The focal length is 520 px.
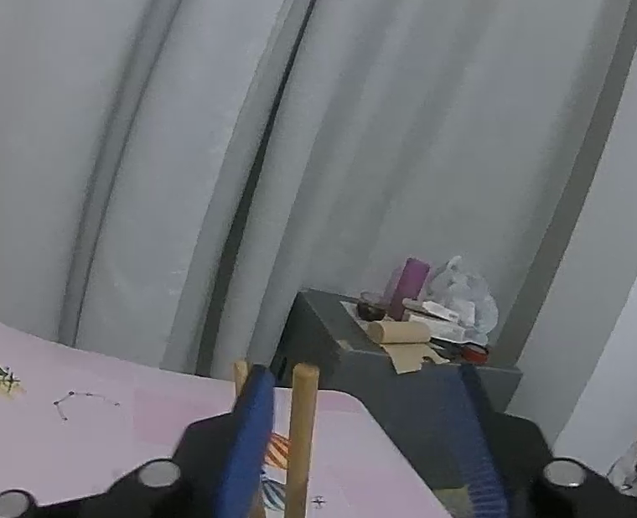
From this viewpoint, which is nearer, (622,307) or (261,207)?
(261,207)

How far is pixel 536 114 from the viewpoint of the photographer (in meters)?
1.343

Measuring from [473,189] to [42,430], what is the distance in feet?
4.065

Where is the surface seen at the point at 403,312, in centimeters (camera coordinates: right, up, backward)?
(21.9, -13.8, -131.8)

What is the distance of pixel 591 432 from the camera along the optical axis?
51.10 inches

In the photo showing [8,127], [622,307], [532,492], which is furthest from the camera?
[622,307]

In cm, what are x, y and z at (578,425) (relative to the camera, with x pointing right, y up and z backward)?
(72.1, -47.3, -126.0)

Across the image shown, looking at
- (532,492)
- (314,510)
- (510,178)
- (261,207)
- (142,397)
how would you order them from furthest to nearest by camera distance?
(510,178), (261,207), (142,397), (314,510), (532,492)

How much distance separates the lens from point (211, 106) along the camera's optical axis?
0.921 meters

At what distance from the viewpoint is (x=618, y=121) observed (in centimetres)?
130.0

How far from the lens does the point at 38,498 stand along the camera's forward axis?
1.039 ft

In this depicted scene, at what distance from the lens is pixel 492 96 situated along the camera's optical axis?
50.62 inches

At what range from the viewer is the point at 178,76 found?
884 millimetres

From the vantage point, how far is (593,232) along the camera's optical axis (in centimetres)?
131.2

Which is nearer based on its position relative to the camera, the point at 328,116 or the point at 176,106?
the point at 176,106

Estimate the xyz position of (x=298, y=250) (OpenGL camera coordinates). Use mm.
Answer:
(-46, 21, -1207)

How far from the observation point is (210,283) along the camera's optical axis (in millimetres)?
1102

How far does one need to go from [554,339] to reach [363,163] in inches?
29.11

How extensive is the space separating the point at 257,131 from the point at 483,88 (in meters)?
0.638

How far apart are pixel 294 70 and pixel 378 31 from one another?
23.8 centimetres

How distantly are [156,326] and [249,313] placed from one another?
8.56 inches

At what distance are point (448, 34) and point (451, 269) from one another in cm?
63.5

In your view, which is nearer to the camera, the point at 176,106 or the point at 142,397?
the point at 142,397
